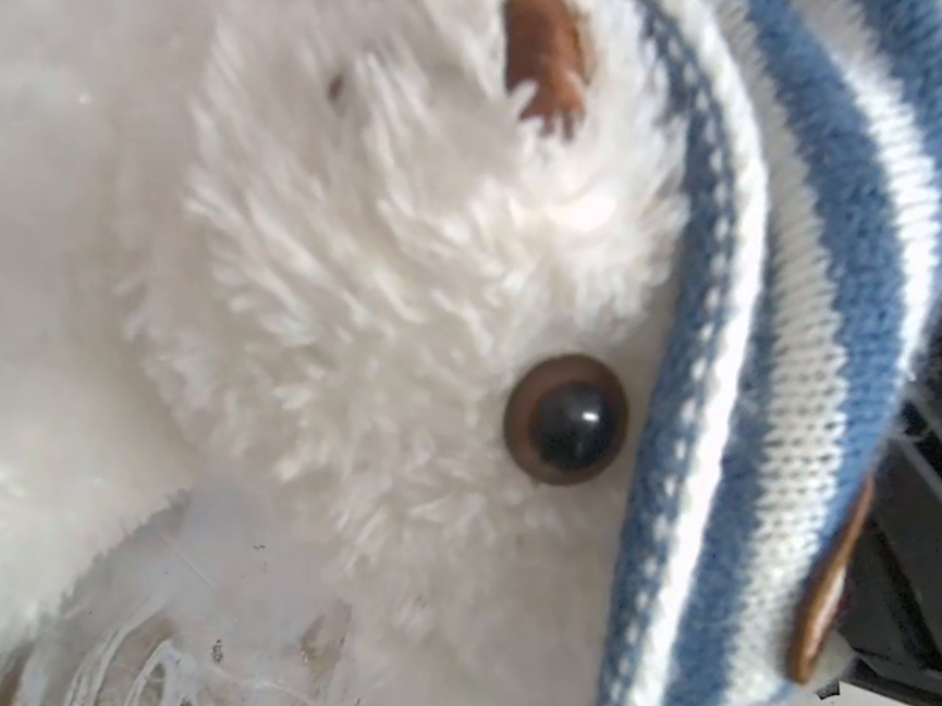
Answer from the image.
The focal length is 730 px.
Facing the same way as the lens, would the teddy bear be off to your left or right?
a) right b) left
b
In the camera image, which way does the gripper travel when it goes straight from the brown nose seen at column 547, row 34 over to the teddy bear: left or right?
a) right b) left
b
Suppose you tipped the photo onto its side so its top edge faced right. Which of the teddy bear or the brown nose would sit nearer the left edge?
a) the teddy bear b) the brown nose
a
